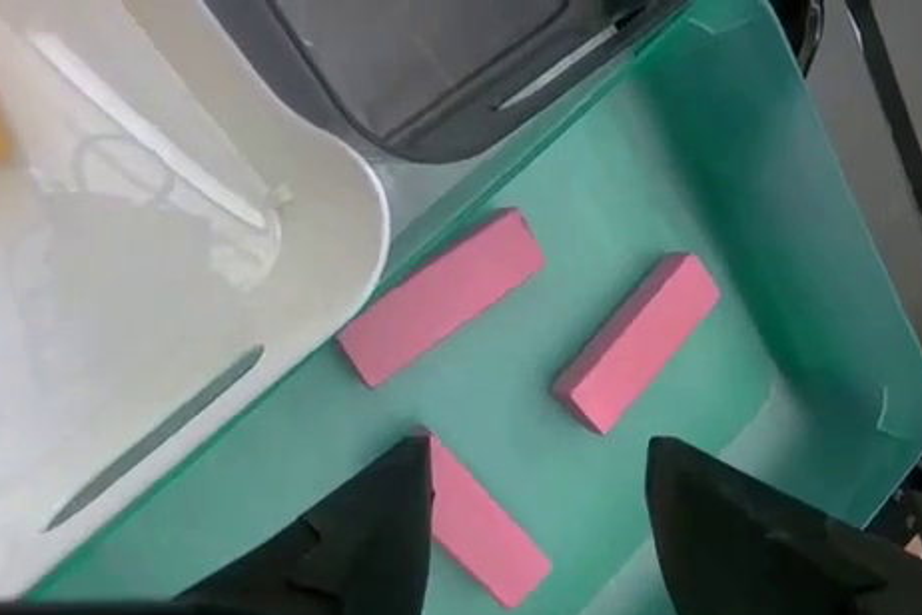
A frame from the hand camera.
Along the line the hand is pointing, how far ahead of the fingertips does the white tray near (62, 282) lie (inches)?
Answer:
3.1 inches or so.
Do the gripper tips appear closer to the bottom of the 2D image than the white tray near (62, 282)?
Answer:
Yes.
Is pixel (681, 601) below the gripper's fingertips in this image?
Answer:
Yes.
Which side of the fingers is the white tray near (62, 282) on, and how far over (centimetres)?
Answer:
Best guess: 12.3 centimetres left.
